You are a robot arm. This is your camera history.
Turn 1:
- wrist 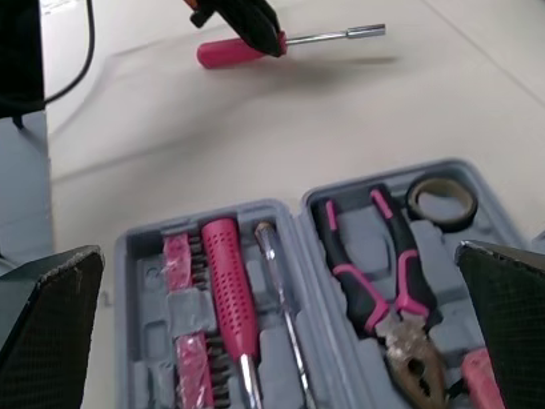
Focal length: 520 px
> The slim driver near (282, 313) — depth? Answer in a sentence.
I'd say 307 millimeters.
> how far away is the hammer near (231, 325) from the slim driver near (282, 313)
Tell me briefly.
Estimated: 31 millimeters.
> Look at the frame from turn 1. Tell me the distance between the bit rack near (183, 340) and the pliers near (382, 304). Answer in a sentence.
The distance is about 116 millimeters.
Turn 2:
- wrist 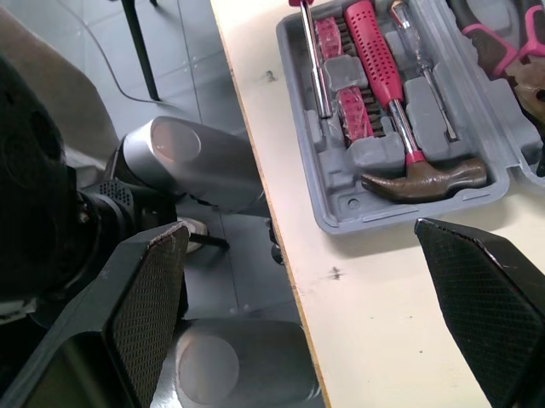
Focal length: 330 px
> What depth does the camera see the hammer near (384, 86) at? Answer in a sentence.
Its depth is about 244 millimeters.
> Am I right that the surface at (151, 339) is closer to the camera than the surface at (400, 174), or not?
yep
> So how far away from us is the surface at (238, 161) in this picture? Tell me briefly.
Depth: 422 millimeters.
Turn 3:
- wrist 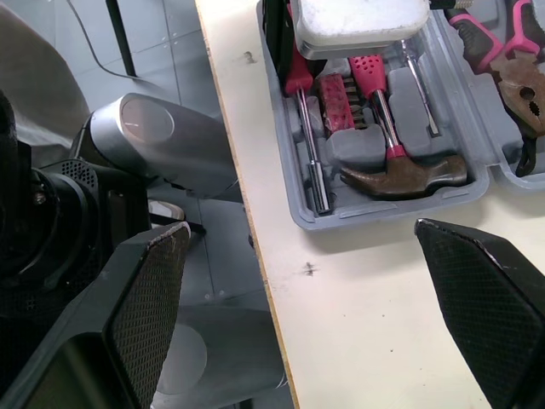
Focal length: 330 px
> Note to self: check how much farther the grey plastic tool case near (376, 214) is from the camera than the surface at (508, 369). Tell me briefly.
Approximately 140 millimeters.
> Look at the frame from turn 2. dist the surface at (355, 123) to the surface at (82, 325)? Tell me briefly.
Best guess: 220 millimeters.
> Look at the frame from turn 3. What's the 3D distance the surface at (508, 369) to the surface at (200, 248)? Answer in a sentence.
It's about 1010 millimeters.
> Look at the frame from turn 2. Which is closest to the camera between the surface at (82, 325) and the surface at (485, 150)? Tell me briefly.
Closer: the surface at (82, 325)
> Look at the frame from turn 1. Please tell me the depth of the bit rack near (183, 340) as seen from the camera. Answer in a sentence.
I'd say 298 millimeters.
